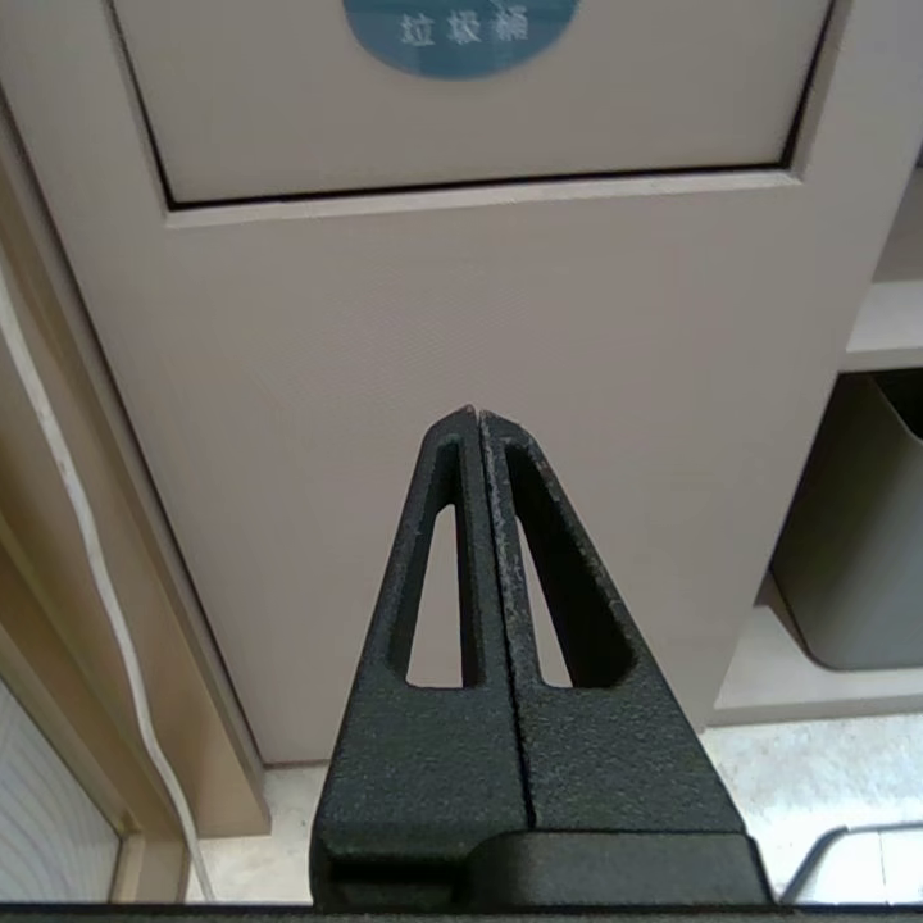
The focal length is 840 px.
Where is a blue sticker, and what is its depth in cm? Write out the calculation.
Location: (453, 40)
Edge pixels: (358, 39), (557, 39)
Size in the image = 557 − 358 = 199 px
Real size ≈ 8.4 cm
Distance = focal length × real size / size in the image = 840 × 8.4 / 199 = 35.5 cm
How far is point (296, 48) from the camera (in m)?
0.348
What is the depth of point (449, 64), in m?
0.357
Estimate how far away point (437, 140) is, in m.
0.384
